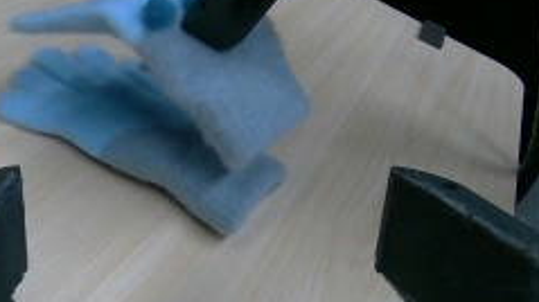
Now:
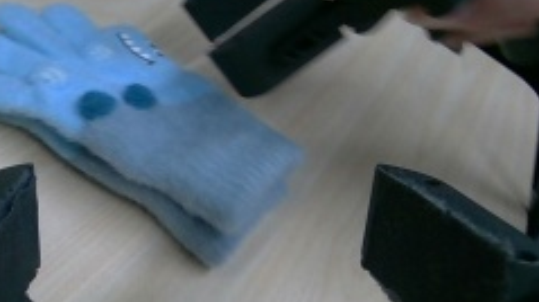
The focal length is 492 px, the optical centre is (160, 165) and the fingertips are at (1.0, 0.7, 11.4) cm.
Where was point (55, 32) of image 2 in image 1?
[80, 65]
